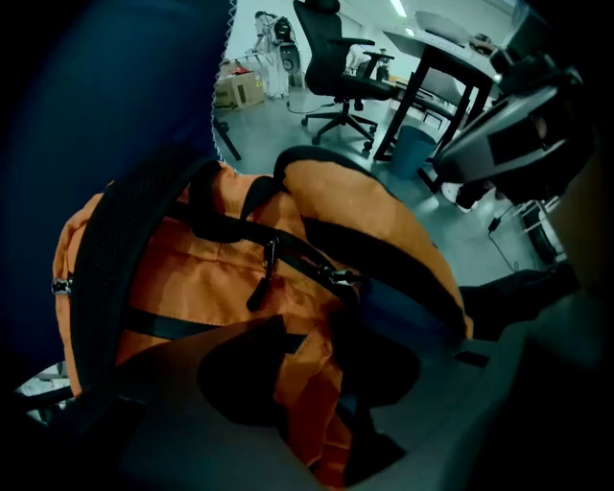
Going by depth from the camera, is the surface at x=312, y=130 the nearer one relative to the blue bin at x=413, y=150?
no
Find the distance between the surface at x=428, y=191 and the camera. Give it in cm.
Depth: 81 cm.
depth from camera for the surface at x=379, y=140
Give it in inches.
Roughly 41 in from the viewpoint.
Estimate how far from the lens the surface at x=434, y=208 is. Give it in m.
0.75 m.
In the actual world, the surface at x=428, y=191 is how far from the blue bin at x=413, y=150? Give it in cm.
roughly 35 cm
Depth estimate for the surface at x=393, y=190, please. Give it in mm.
It's about 788 mm away.
